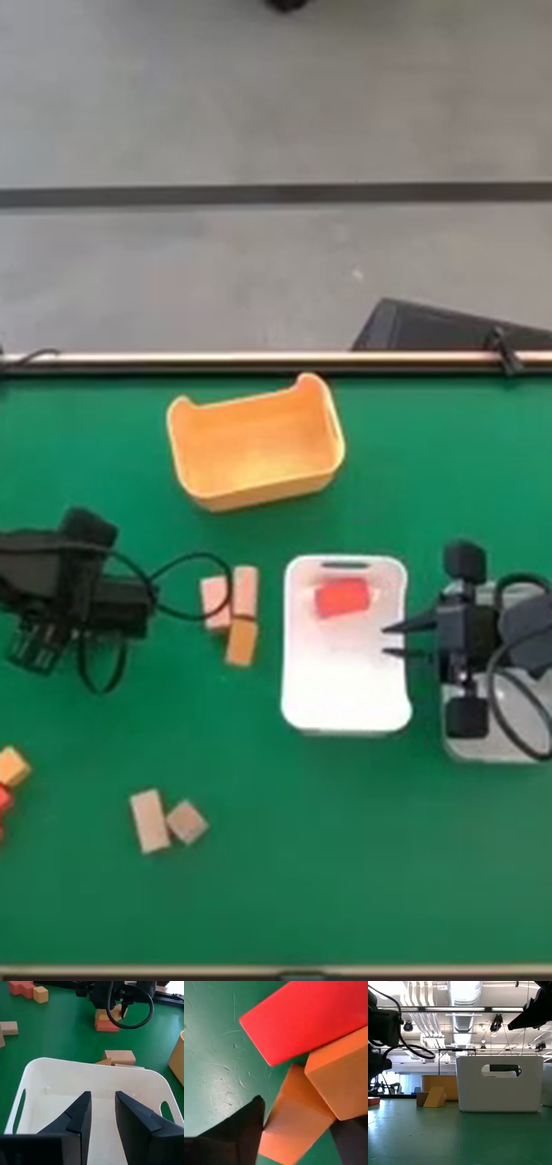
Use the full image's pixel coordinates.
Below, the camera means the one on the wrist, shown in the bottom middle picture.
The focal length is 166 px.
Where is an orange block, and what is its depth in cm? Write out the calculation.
Position in the image: (292, 1129)
Endpoints: (272, 1107), (325, 1130)
Span in the image = √((325 − 272)² + (1130 − 1107)²) = 58 px
Actual span ≈ 3.0 cm
Distance = focal length × actual span ÷ span in the image = 166 × 3.0 ÷ 58 = 8.6 cm
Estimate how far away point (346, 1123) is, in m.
0.079
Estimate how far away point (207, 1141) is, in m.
0.039
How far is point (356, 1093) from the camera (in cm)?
6.9
